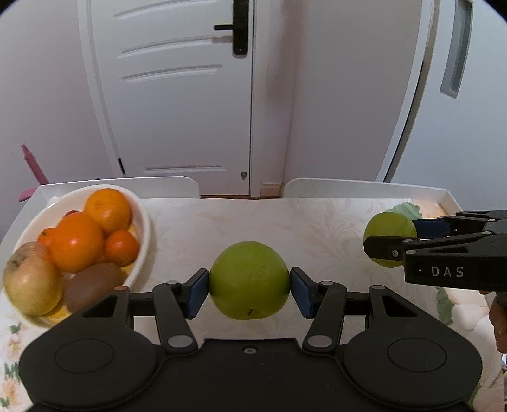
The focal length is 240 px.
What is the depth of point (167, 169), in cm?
126.8
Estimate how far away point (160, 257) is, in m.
0.23
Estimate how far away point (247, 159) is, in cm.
124.5
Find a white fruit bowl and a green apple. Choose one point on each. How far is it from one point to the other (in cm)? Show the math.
White fruit bowl: at (74, 201), depth ≈ 25.3 cm
Green apple: at (249, 276), depth ≈ 12.9 cm
Difference across the image ≈ 24.1 cm
Depth difference = 25.3 - 12.9 = 12.4 cm
Total distance = sqrt(difference across the image^2 + depth difference^2) = sqrt(24.1^2 + 12.4^2) = 27.1 cm
